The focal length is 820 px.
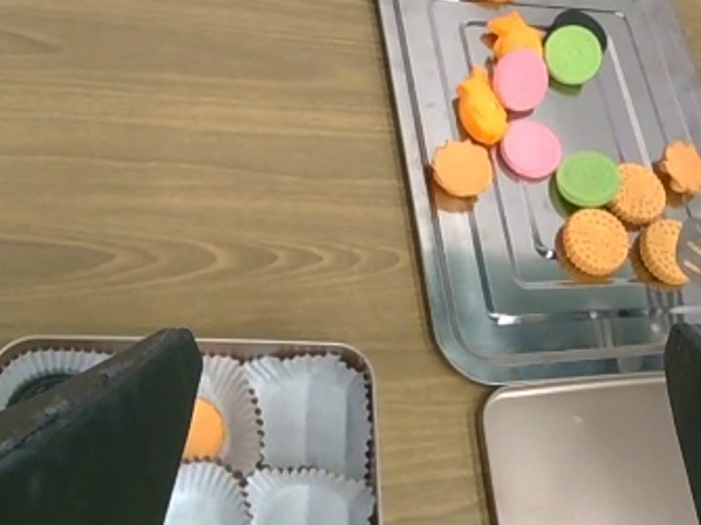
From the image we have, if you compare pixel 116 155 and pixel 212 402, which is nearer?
pixel 212 402

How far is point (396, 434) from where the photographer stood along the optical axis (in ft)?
1.508

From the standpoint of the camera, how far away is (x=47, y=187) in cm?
48.1

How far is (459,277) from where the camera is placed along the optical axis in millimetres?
508

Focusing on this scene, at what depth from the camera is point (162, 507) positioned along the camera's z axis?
0.138 m

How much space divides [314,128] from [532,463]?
250 millimetres

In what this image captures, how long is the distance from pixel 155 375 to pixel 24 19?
45.9 cm

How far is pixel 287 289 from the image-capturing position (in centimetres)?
48.4

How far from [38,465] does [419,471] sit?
0.375 m

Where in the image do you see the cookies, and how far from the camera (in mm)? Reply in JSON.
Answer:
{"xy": [530, 147], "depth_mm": 555}

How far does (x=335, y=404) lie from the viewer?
44.0 centimetres

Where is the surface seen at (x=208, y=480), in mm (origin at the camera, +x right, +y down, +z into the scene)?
(-68, 105, 405)

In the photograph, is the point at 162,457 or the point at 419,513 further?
the point at 419,513

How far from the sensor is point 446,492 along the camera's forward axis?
17.75 inches

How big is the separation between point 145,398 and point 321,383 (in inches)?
12.46

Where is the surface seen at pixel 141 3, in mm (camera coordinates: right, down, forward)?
(-136, -170, 549)

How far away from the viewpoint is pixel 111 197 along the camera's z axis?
486 mm

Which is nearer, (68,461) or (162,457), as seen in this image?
(68,461)
